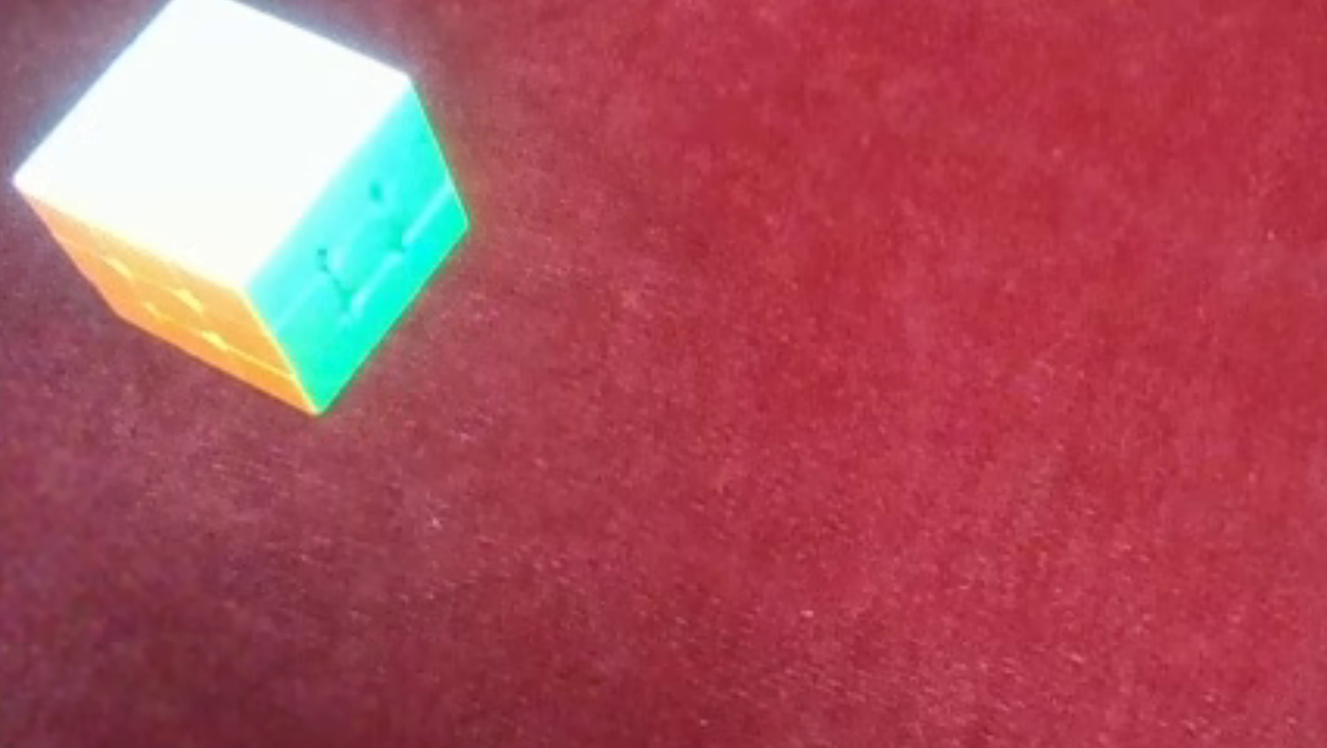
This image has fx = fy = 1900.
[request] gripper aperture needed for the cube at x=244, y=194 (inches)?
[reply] Approximately 3.1 in
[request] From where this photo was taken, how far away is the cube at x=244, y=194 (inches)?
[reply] Approximately 14.8 in
